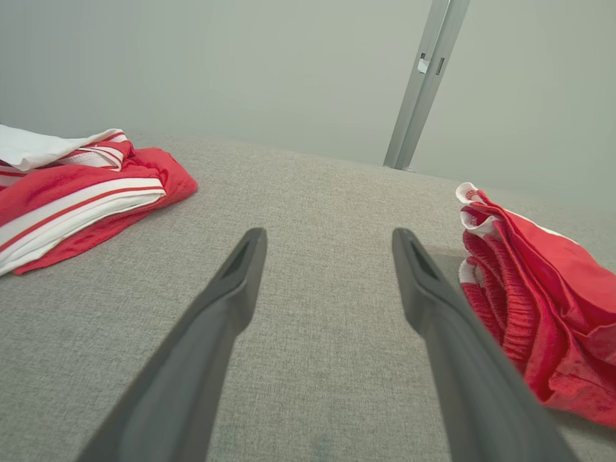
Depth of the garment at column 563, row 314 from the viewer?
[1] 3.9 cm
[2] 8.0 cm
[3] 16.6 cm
3
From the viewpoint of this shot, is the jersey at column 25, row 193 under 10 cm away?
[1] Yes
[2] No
2
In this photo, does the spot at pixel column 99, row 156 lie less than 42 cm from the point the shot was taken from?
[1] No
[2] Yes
2
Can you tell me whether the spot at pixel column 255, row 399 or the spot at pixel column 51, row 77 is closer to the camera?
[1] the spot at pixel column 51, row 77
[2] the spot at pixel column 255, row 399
2
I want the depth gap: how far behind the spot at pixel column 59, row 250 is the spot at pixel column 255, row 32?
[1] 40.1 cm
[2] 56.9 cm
1
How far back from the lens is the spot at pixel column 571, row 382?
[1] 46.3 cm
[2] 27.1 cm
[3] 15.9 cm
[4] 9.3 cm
3
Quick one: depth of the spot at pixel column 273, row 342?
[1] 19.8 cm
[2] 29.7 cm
1
